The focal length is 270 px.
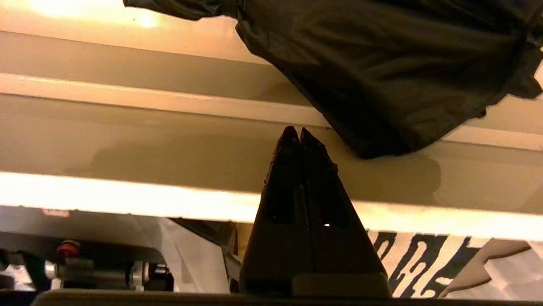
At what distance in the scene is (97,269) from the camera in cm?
40.6

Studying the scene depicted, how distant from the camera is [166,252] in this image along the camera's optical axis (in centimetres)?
39.4

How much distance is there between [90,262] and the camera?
0.399m

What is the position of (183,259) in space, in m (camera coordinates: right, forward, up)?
(-0.132, 0.401, -0.153)

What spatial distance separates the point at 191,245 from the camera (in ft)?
1.294

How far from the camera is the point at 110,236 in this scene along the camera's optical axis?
377 mm

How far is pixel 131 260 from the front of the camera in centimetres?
40.2

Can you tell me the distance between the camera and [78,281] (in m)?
0.413

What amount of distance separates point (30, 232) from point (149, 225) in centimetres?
16.2

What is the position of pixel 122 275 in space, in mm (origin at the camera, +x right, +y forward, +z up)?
(-227, 409, -181)

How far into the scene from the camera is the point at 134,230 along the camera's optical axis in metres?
0.374

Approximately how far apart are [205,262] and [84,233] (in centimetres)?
17.1

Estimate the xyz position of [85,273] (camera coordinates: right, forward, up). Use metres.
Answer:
(-0.283, 0.407, -0.177)

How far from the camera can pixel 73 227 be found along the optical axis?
36.7 centimetres
